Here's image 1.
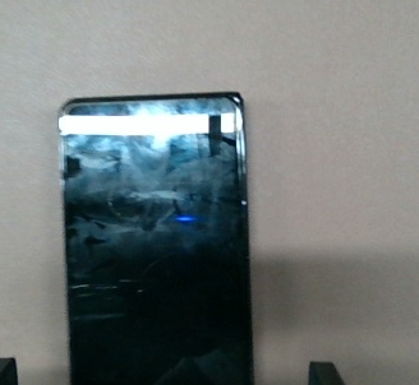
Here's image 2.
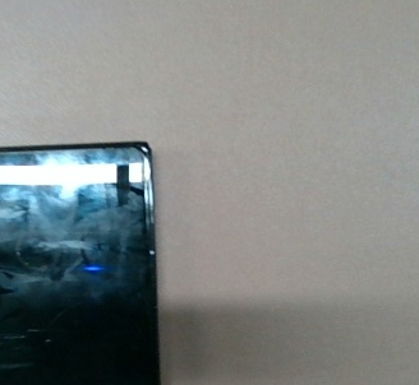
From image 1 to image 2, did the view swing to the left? no
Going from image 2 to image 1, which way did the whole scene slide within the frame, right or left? right
